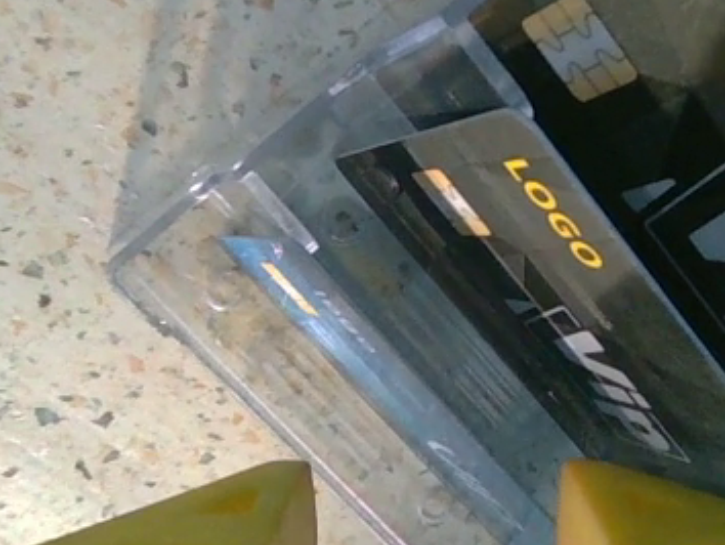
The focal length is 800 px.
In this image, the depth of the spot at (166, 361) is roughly 5.9 inches.
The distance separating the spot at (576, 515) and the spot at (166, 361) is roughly 3.5 inches.
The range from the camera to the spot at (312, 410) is 6.2 inches.
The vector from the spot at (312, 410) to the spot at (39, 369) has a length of 1.9 inches.
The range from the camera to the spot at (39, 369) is 5.8 inches.
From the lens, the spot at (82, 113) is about 5.5 inches away.
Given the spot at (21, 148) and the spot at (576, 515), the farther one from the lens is the spot at (21, 148).
